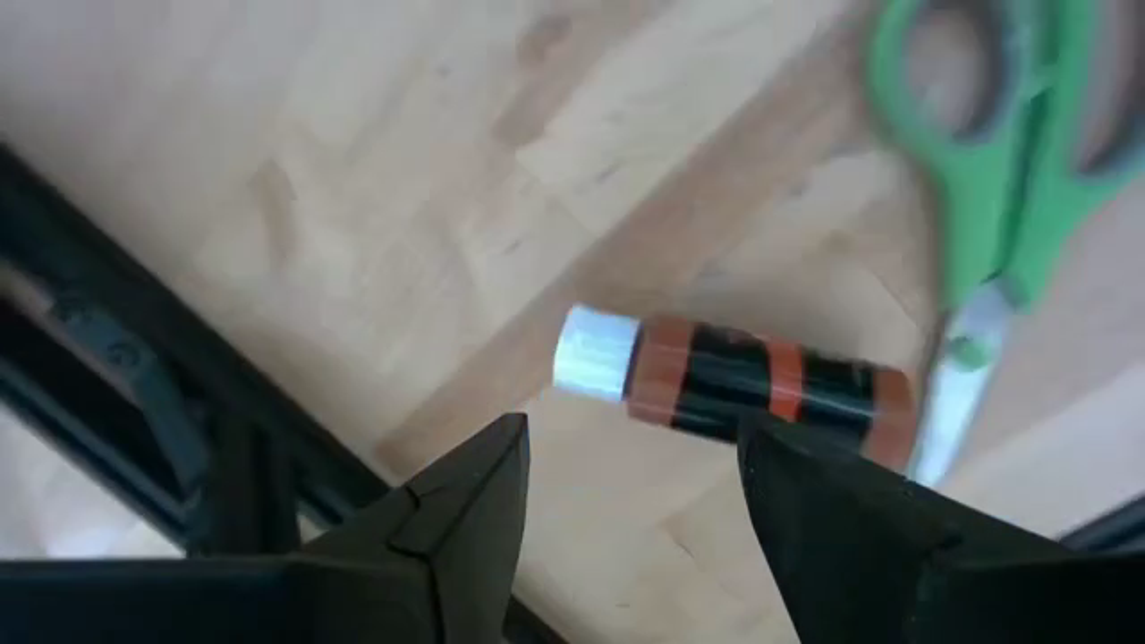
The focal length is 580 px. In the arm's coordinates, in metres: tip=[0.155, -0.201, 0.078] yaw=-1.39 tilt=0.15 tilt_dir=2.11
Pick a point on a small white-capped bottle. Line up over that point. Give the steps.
Small white-capped bottle: at (734, 374)
Where the gripper would land: (647, 276)
Offset right in the picture ~ 0.027 m
Offset up in the picture ~ -0.018 m
Picture right, in the arm's axes = (cos(yaw), sin(yaw)) = (cos(-1.39), sin(-1.39)) = (0.180, -0.984)
Picture up, in the arm's axes = (-sin(yaw), cos(yaw)) = (0.984, 0.180)
Move = offset right * picture right + offset up * picture up = 0.027 * (0.180, -0.984) + (-0.018) * (0.984, 0.180) = (-0.013, -0.030) m
New position = tip + move = (0.155, -0.201) + (-0.013, -0.030) = (0.142, -0.231) m
Length of the move = sqrt((-0.013)**2 + (-0.030)**2) = 0.033 m
Already lined up (within 0.02 m)? 0.033 >= 0.02, so no
